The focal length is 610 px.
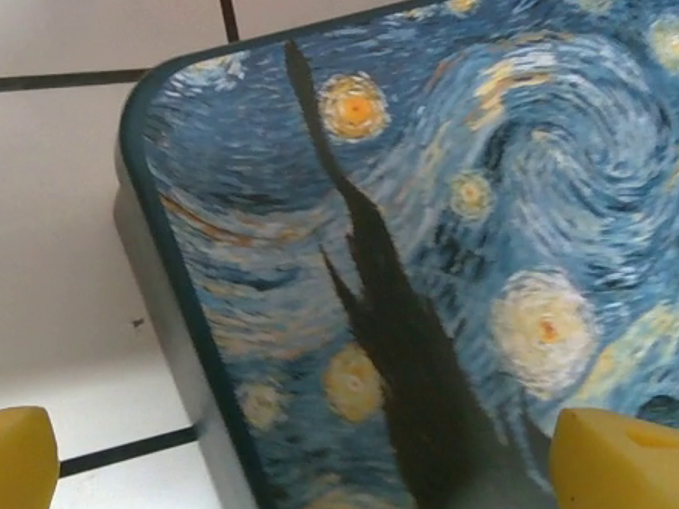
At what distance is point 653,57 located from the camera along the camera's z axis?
0.141 meters

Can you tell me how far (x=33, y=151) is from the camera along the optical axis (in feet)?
0.510

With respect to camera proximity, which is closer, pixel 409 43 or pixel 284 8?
pixel 409 43

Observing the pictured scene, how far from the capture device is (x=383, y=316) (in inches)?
4.22

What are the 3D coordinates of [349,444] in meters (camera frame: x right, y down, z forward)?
(0.001, 0.031, 0.102)

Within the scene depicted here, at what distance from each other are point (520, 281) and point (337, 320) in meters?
0.038

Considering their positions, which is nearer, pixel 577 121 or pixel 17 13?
pixel 577 121

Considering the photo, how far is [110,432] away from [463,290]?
10.0cm

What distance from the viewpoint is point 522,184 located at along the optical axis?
122 millimetres

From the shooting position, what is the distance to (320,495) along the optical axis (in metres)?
0.099

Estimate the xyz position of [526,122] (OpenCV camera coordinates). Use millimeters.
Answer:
(38, -27, 124)

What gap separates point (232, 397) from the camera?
0.313ft

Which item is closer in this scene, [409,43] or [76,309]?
[409,43]

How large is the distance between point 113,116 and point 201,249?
0.290 feet

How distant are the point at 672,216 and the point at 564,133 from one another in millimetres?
32

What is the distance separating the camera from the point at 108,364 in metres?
0.158

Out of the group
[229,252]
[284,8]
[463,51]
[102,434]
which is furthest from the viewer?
[284,8]

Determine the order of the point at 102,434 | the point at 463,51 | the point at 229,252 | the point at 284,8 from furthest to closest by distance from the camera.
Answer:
the point at 284,8 → the point at 102,434 → the point at 463,51 → the point at 229,252

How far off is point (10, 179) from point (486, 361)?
125mm

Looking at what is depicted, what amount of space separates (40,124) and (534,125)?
12.4 cm

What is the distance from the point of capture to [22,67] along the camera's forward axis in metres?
0.157

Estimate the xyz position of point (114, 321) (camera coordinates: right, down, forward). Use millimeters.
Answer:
(-60, 18, 159)

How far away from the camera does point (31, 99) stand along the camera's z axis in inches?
6.17
